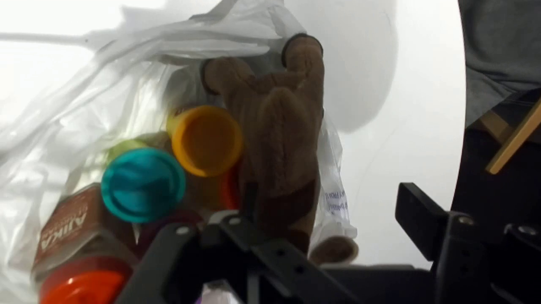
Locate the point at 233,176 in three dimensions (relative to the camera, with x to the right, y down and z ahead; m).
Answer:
(-0.029, 0.017, 0.234)

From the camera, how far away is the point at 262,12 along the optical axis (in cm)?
25.1

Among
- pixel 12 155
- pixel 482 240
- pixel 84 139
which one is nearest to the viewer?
pixel 482 240

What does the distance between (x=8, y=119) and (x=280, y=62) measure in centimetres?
18.7

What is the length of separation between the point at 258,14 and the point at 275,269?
0.716 feet

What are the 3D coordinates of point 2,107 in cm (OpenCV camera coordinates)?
(-17.0, -3.0, 19.6)

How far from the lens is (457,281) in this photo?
8.0cm

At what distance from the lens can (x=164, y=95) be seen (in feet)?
0.773

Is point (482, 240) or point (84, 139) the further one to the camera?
point (84, 139)

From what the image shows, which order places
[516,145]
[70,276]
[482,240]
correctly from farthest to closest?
[516,145]
[70,276]
[482,240]

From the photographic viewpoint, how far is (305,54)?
0.207 m

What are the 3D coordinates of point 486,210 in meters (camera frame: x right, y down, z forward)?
(1.063, 0.280, 1.534)

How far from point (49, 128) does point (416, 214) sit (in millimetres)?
212

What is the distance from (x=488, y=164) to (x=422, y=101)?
0.856m

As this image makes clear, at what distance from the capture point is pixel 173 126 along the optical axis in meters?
0.219

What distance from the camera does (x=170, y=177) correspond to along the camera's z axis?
0.211 metres

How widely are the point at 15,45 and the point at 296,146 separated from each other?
0.597 feet

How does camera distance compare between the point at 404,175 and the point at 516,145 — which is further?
the point at 516,145

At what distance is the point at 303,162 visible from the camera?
16.9cm

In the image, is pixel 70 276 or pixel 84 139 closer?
pixel 70 276

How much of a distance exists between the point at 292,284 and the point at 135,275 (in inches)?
1.79

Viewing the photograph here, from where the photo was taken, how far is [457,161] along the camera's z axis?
51.9 centimetres

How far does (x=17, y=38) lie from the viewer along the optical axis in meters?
0.189
